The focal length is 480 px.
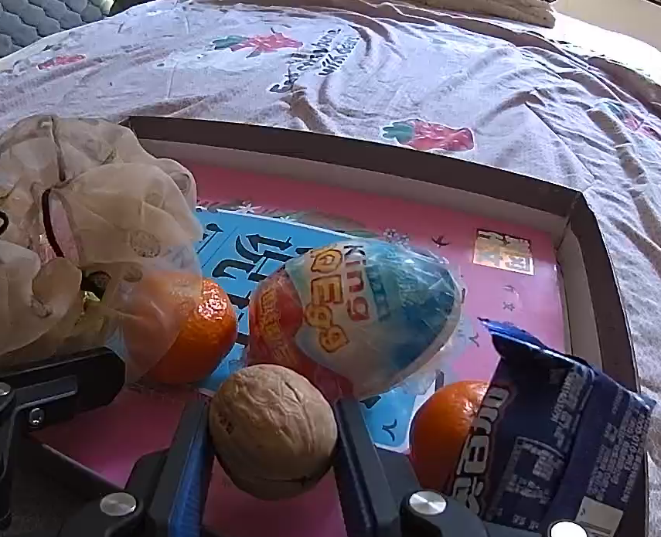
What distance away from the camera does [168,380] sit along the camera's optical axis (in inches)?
6.04

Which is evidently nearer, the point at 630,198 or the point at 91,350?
the point at 91,350

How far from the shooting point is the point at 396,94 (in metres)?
0.418

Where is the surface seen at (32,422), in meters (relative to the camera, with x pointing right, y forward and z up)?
(-0.074, 0.097, -0.038)

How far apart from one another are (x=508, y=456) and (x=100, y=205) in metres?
0.126

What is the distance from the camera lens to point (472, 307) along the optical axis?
0.204 m

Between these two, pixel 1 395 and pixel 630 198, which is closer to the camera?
pixel 1 395

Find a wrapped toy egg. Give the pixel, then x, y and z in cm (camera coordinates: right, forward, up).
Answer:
(356, 315), at (0.7, 12.9, -1.3)

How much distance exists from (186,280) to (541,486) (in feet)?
0.371

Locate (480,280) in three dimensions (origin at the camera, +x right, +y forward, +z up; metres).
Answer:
(0.071, 0.218, -0.005)

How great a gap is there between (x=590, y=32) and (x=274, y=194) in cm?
122.2

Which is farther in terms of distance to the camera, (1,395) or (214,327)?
(214,327)

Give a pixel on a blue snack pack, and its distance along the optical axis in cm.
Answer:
[550,446], 8.8 cm

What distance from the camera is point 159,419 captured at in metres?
0.148

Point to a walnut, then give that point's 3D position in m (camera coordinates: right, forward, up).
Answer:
(273, 431), at (-0.012, 0.097, -0.035)

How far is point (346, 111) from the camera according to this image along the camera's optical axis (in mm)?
379

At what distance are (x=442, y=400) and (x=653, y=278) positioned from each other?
19.2cm

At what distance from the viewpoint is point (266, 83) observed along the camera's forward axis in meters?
0.423

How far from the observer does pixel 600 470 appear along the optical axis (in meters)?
0.091

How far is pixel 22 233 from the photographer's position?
112 millimetres
